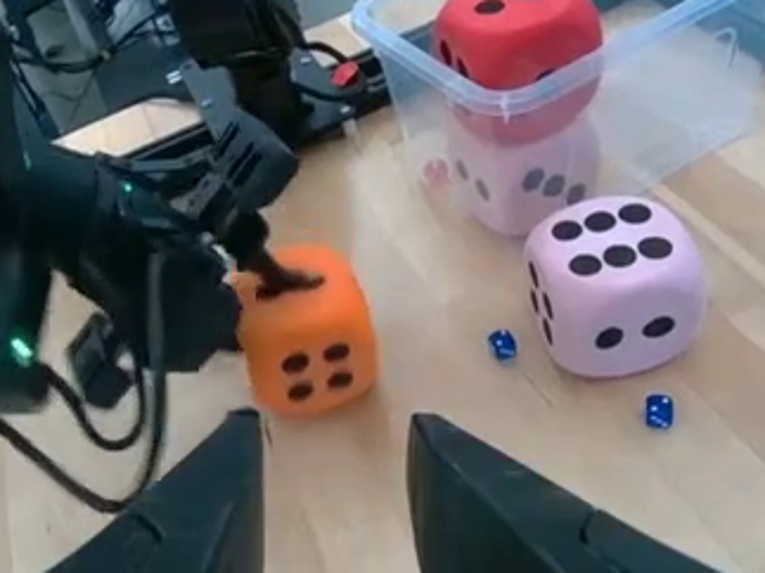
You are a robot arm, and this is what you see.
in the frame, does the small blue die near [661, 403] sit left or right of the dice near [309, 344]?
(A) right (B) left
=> A
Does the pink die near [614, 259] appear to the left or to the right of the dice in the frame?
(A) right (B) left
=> A
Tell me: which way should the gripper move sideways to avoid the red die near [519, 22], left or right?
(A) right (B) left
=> B
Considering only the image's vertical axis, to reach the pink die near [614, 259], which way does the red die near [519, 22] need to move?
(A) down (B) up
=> A
